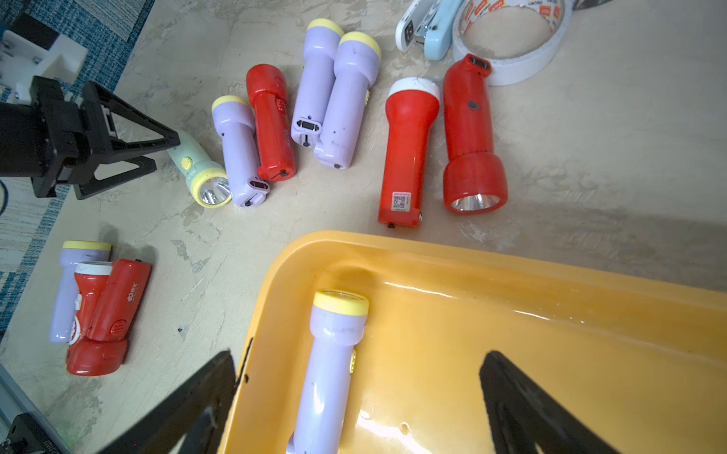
Q1. I'm curious how wide the lilac flashlight located at x=357, y=62 is. Roughly is fine.
A1. 4 cm

Q2. I'm wondering how far the pale green flashlight located at x=205, y=175 is from the tape roll located at x=511, y=70.
Options: 32 cm | 49 cm
A2. 32 cm

Q3. Distance of the lilac flashlight located at x=357, y=62 relative to the red flashlight located at x=475, y=183?
Options: 16 cm | 6 cm | 9 cm | 27 cm
A3. 16 cm

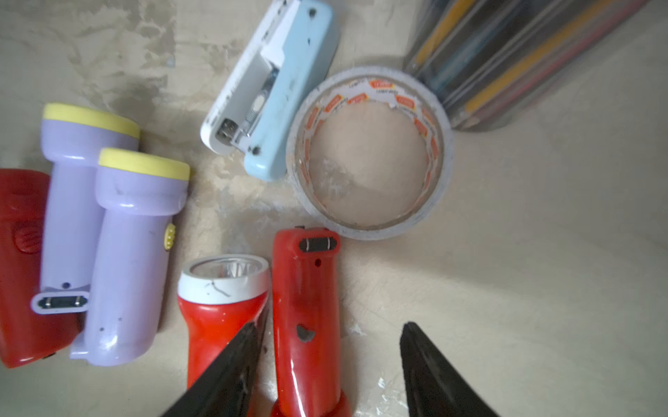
Q4. I'm curious how wide the tape roll located at x=360, y=84 is.
Options: 9 cm | 19 cm | 2 cm | 4 cm
A4. 9 cm

Q5. I'm wondering how far the red flashlight located at x=307, y=333 is from the tape roll located at x=360, y=84.
Options: 7 cm | 13 cm
A5. 13 cm

